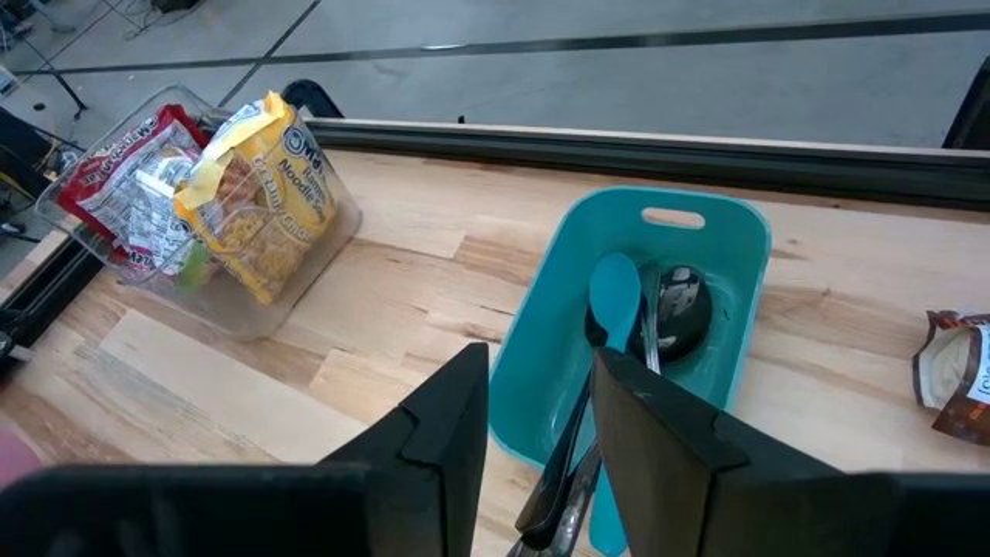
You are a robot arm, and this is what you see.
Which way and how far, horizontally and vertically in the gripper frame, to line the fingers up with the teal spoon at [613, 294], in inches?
2.2 in to the right; 2.1 in down
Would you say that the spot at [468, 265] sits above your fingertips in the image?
yes
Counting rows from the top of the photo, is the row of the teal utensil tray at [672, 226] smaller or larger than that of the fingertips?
smaller
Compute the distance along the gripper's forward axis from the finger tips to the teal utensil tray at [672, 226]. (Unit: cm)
approx. 17.7 cm
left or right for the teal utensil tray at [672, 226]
right
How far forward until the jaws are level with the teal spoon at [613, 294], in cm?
approx. 17.1 cm
